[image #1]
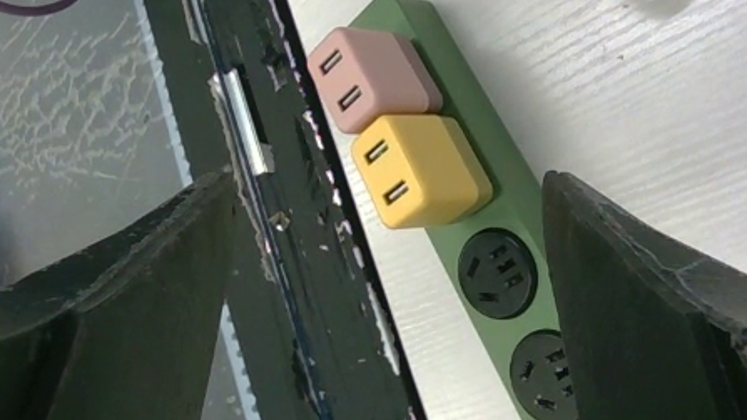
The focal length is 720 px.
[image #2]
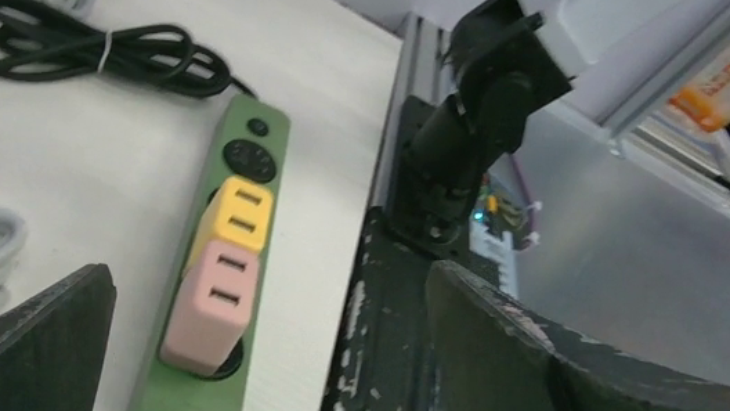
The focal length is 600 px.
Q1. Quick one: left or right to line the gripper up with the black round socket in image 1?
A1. right

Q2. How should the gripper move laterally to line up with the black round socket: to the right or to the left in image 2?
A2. left

